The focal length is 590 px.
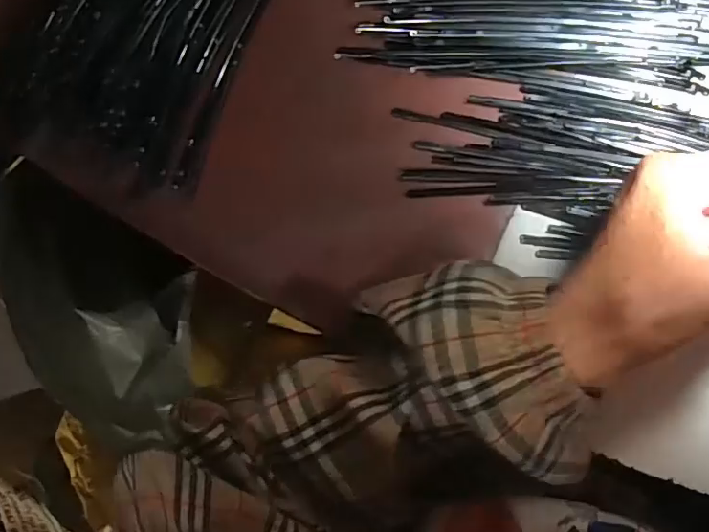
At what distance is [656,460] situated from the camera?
10.80 inches

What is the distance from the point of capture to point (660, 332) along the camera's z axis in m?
0.19

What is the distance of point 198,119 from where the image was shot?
361mm

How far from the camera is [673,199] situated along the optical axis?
0.662 feet

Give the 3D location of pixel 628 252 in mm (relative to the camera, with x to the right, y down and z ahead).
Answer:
(100, -5, 198)

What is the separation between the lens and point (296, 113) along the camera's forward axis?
13.50 inches

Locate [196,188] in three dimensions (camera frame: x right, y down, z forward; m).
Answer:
(-0.103, -0.046, 0.361)

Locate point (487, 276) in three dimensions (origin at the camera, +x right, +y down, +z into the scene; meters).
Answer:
(0.053, 0.004, 0.232)

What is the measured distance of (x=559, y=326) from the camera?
205 millimetres

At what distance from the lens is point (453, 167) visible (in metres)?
0.31

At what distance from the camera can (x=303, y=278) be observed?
13.28 inches

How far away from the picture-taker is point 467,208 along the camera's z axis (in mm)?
310
